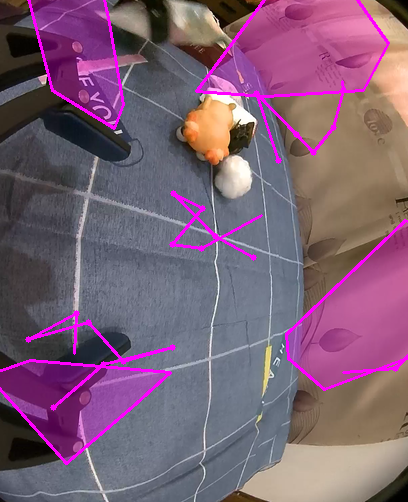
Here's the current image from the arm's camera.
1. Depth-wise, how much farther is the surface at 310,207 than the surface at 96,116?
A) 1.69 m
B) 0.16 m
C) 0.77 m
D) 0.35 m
D
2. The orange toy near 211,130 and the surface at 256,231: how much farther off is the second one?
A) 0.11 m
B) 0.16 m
A
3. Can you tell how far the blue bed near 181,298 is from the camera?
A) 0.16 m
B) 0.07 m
A
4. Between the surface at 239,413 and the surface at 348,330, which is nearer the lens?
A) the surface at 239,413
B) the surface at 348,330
A
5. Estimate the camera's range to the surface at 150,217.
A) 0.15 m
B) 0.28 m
A
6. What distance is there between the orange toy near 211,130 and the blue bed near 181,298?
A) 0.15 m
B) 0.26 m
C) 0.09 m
A
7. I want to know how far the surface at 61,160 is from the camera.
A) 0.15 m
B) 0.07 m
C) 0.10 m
C
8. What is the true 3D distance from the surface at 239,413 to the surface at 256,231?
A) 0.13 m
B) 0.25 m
B
